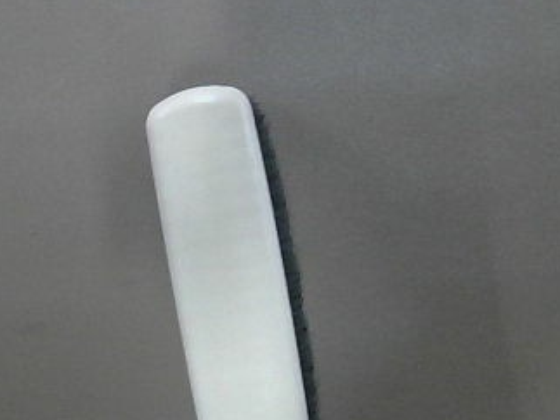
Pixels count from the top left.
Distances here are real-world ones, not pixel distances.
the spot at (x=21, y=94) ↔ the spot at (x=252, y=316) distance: 5.8in
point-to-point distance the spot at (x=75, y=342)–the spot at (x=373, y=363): 5.1in
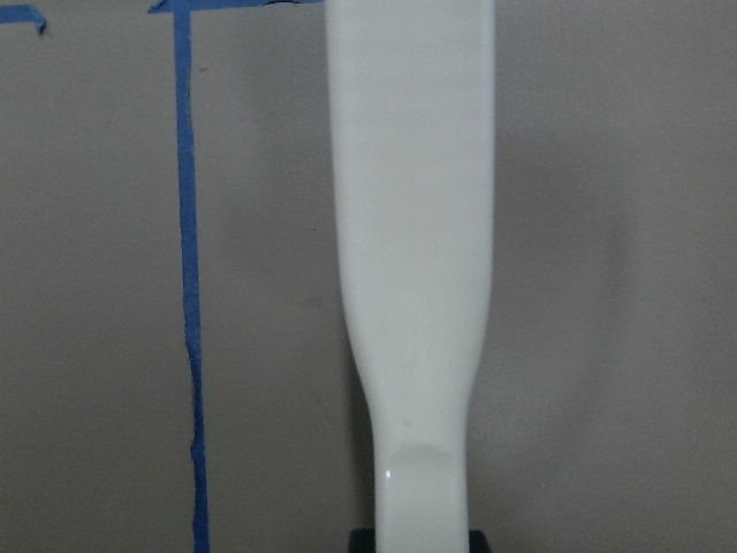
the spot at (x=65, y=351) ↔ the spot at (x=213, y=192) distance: 5.3in
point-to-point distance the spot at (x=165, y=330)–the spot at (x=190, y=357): 0.9in
